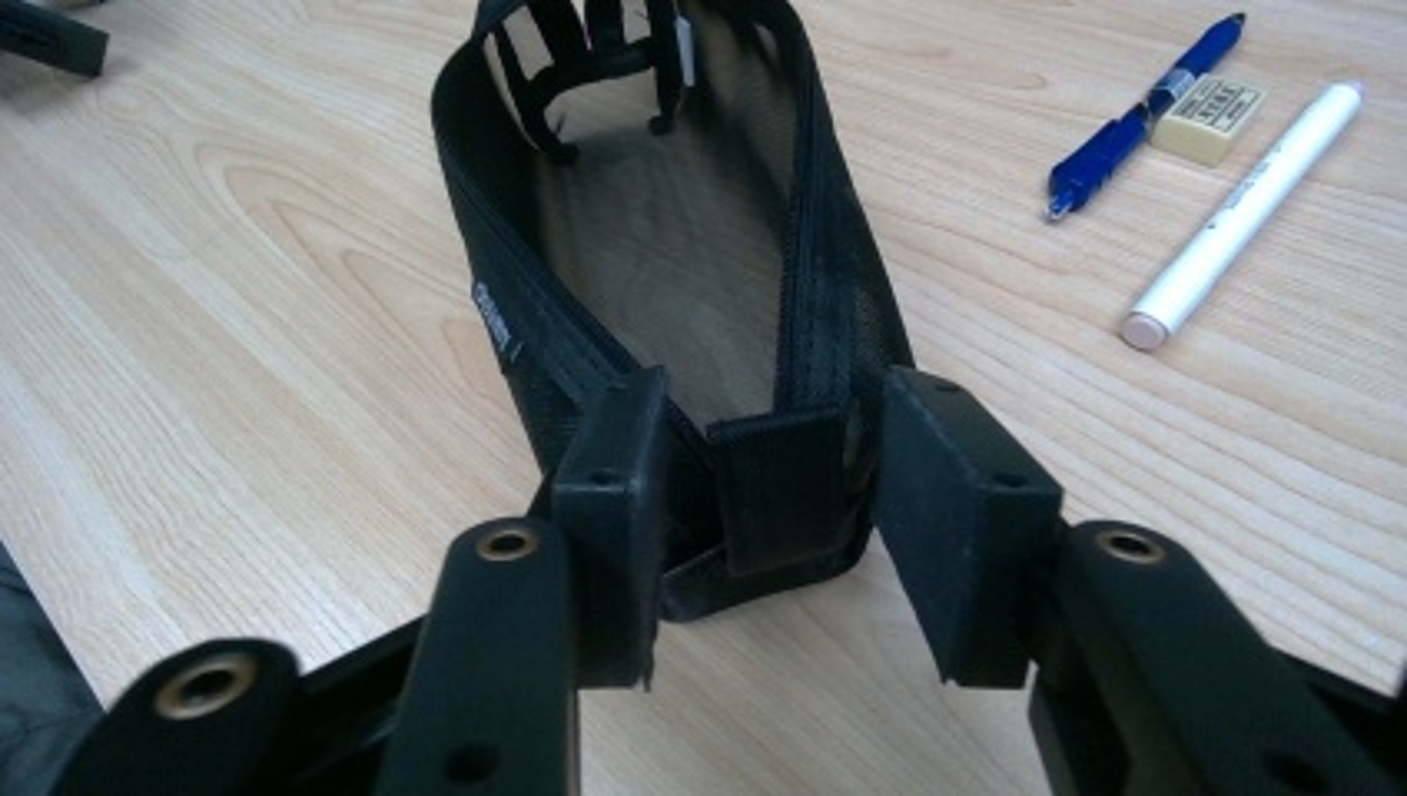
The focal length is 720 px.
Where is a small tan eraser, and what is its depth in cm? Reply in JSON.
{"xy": [1199, 127], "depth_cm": 23.8}
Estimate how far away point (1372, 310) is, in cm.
20.3
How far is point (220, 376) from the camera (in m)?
0.228
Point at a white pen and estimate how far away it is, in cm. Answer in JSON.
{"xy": [1186, 283], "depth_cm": 20.2}
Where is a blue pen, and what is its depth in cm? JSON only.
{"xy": [1083, 174], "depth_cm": 23.5}
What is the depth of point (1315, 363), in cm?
19.4
